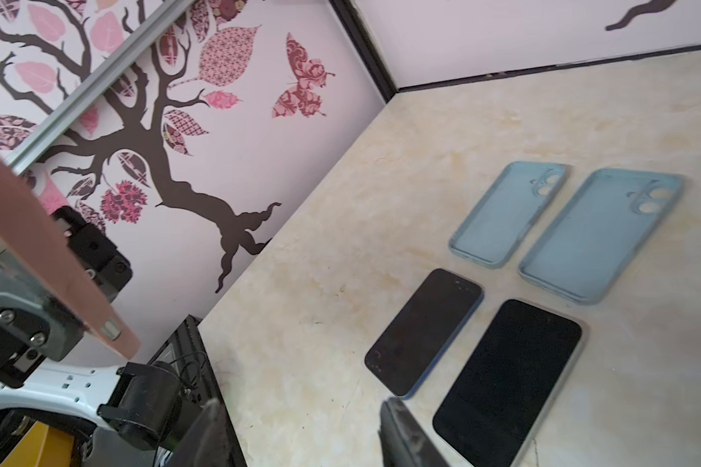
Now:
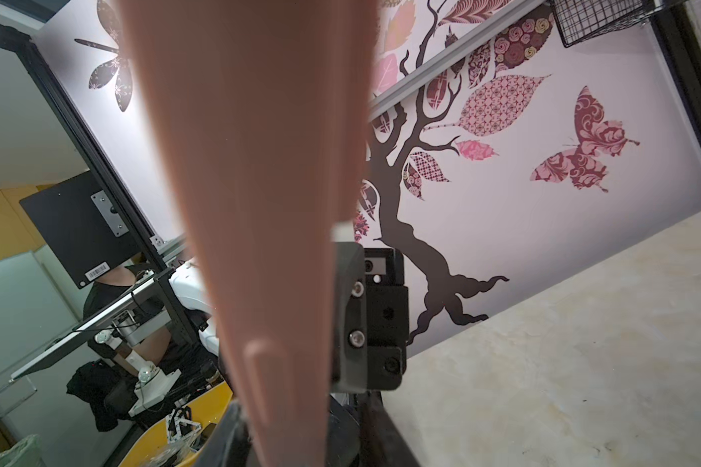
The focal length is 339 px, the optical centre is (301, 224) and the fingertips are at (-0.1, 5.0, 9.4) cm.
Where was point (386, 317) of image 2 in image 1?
[93, 249]
